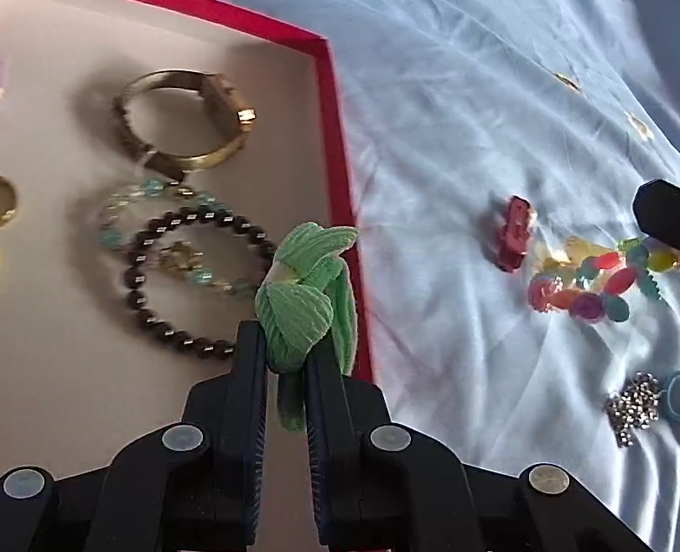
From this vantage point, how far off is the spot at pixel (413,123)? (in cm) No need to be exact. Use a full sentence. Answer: In camera coordinates, the spot at pixel (413,123) has a depth of 31 cm.
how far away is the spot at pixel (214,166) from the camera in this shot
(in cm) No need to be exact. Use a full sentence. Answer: The estimated depth of the spot at pixel (214,166) from the camera is 22 cm.
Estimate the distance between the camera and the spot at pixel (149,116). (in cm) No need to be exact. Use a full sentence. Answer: From where the picture was taken, the spot at pixel (149,116) is about 22 cm away.
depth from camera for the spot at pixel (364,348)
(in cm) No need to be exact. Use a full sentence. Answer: The range from the camera to the spot at pixel (364,348) is 19 cm.
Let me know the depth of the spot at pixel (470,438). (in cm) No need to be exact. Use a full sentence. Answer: Relative to the camera, the spot at pixel (470,438) sits at a depth of 21 cm.
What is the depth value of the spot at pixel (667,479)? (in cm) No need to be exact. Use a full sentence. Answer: Relative to the camera, the spot at pixel (667,479) sits at a depth of 24 cm.
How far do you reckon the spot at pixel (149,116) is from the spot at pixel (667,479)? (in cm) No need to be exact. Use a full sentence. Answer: The 3D distance between the spot at pixel (149,116) and the spot at pixel (667,479) comes to 34 cm.
